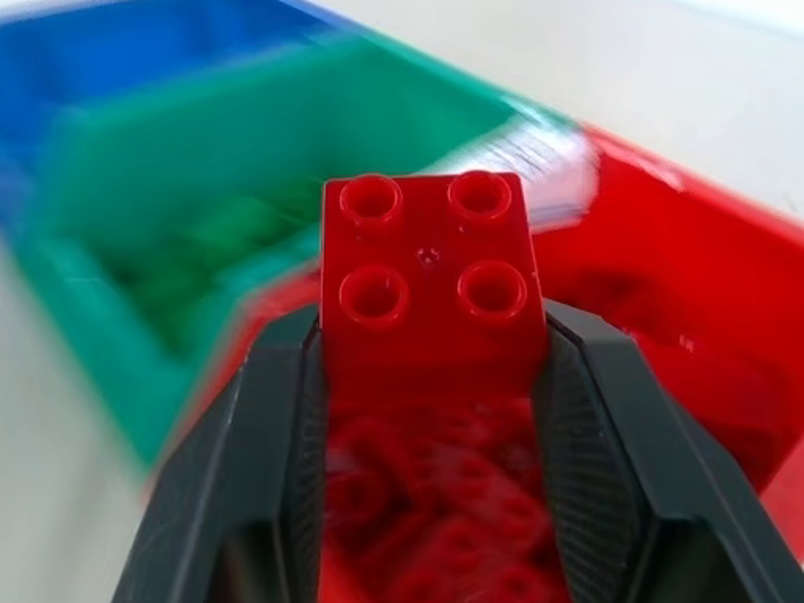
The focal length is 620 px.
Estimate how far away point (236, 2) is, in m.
0.381
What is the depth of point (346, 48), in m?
0.276
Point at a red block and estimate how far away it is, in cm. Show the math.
Position in the image: (433, 290)
Opposite edges: (320, 290), (538, 281)
Span in pixels = √((538 - 320)² + (290 - 281)²) = 218 px
Real span ≈ 3.1 cm
Depth = focal length × real span / span in pixels = 620 × 3.1 / 218 = 8.8 cm
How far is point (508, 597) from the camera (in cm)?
15.6
